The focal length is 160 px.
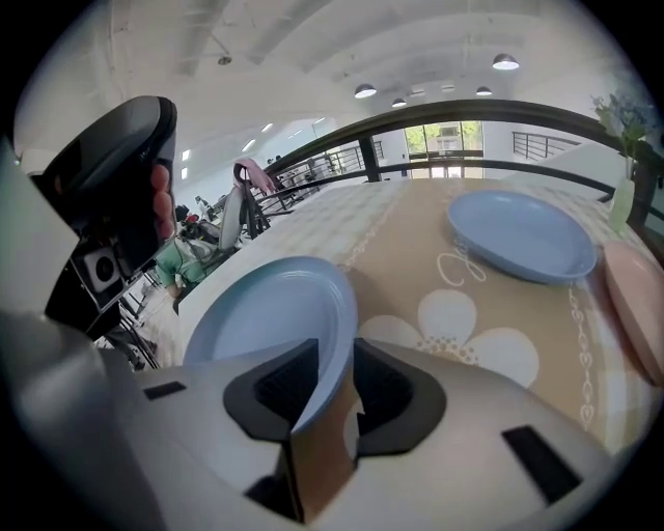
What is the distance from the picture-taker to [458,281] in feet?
0.518

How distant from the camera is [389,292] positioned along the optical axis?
0.598 feet

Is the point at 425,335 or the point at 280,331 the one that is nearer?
the point at 425,335

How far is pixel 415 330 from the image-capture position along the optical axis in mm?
137

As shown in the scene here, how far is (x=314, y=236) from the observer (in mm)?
373

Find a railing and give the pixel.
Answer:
(488, 114)

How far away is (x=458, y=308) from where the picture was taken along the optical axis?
0.135 m

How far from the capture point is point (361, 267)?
236 millimetres

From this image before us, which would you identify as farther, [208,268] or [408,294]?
[208,268]

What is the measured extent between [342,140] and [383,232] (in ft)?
2.131

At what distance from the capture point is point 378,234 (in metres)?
0.292

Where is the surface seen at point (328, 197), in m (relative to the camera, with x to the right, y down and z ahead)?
(-0.033, -0.280, 0.638)

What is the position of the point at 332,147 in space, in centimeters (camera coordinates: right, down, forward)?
(-1.8, -60.3, 71.1)

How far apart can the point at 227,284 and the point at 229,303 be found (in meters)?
0.188

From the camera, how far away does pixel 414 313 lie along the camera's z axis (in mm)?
150

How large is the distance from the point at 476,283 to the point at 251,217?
3.743 ft

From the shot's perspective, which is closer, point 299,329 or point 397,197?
point 299,329

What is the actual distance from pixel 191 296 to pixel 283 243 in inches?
13.11
